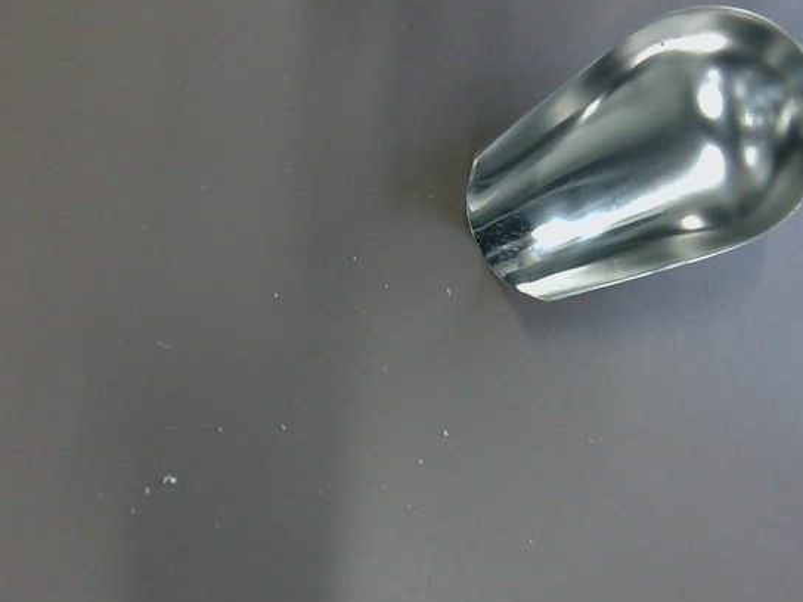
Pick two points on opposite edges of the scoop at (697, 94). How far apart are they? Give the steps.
Real size ≈ 9.5 cm
Edges: (654, 22), (775, 223)
Size in the image = √((775 − 654)² + (223 − 22)²) = 235 px
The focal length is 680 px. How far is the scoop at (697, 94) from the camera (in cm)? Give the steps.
Distance = focal length × real size ÷ size in the image = 680 × 9.5 ÷ 235 = 27.5 cm
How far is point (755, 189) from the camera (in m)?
0.282
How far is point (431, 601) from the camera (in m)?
0.299
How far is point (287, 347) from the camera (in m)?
0.296
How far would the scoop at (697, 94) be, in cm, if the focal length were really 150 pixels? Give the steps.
Distance = focal length × real size ÷ size in the image = 150 × 9.5 ÷ 235 = 6.1 cm
